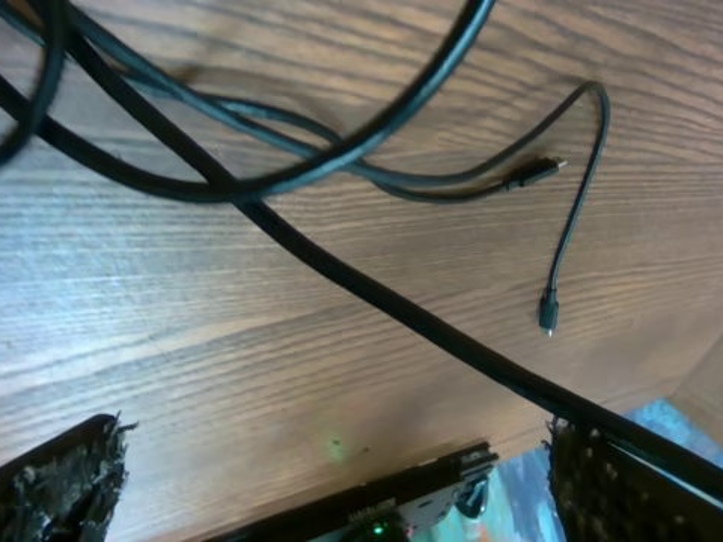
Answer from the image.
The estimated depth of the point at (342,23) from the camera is 18 cm.
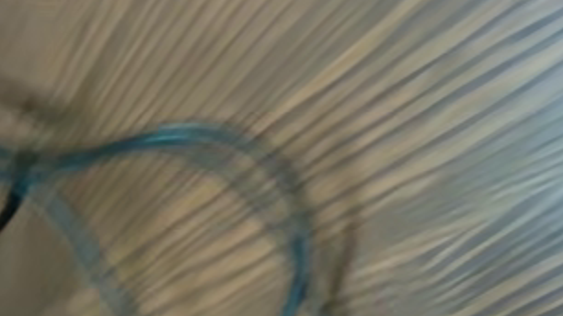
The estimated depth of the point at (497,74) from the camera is 17 cm.
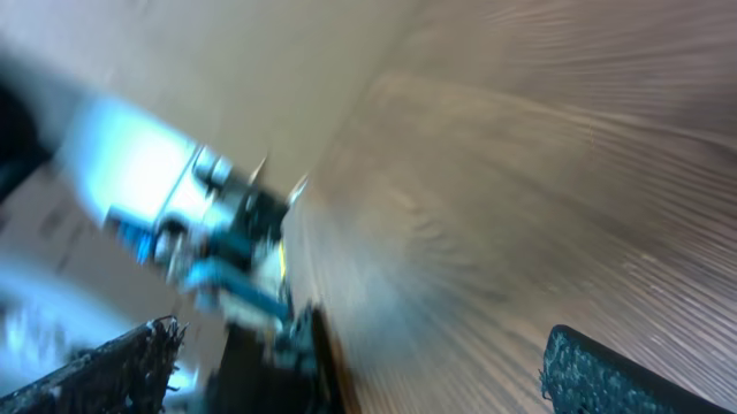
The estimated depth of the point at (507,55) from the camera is 46 cm.
